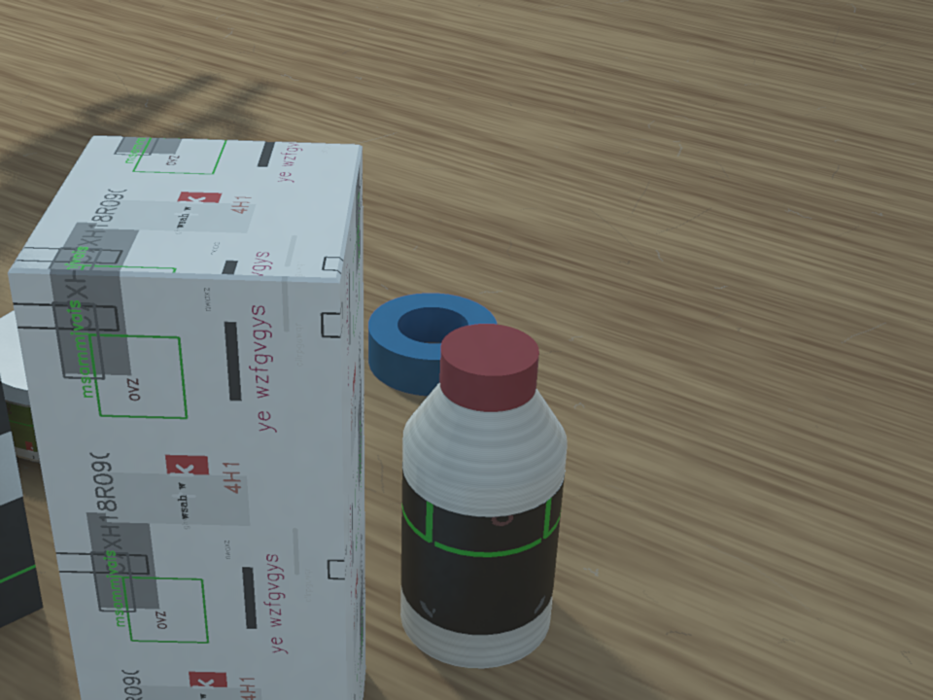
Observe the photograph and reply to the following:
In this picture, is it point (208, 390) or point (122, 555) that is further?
point (122, 555)

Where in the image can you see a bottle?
[481,503]

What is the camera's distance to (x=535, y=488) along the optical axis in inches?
15.47

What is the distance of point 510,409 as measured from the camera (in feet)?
1.27

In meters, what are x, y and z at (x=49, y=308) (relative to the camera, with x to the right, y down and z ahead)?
(-0.087, -0.009, 0.269)

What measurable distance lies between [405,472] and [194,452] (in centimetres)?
12.6

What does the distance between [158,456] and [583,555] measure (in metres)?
0.23

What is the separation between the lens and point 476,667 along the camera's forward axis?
0.43 m

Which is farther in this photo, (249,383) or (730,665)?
(730,665)

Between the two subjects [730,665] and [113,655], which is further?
[730,665]

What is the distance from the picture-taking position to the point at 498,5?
1.04 m

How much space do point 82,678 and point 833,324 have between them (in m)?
0.42

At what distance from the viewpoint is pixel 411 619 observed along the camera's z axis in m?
0.43

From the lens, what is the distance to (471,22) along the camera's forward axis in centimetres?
100.3

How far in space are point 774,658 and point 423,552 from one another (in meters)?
0.13

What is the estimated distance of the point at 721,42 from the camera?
985 millimetres

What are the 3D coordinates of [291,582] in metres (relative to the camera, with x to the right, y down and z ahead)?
(-0.042, 0.056, 0.309)

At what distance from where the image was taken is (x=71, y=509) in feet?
0.97
